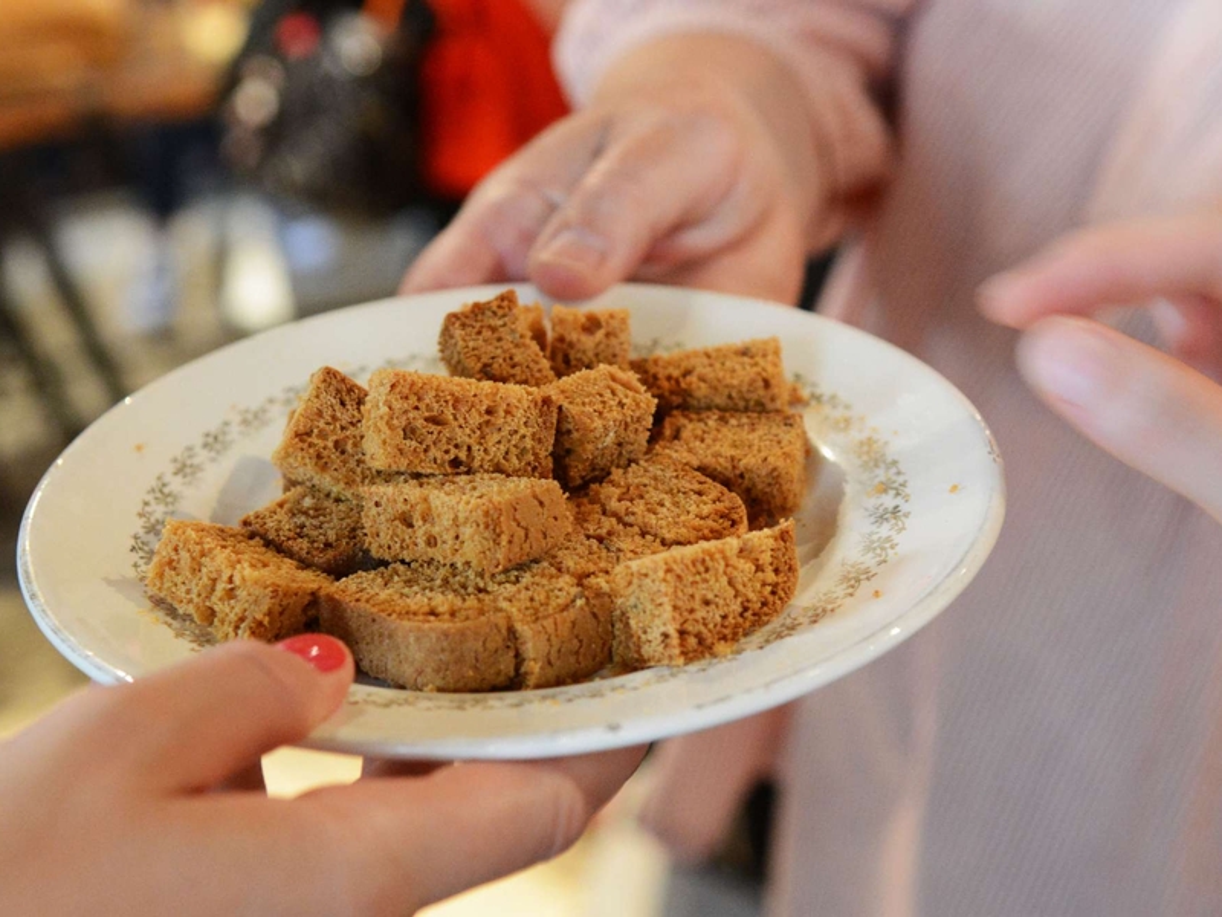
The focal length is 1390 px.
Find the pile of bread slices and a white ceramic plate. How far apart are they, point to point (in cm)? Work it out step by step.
Pile of bread slices: pixel (518, 506), depth ≈ 31.1 cm
White ceramic plate: pixel (851, 523), depth ≈ 32.6 cm
Gap in the image plane ≈ 7.7 cm
Depth gap = 32.6 − 31.1 = 1.5 cm
Total distance = √(gap in the image plane² + depth gap²) = √(7.7² + 1.5²) = 7.8 cm
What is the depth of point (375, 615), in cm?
29.3
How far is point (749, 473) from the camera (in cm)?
34.3
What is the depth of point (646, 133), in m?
0.412
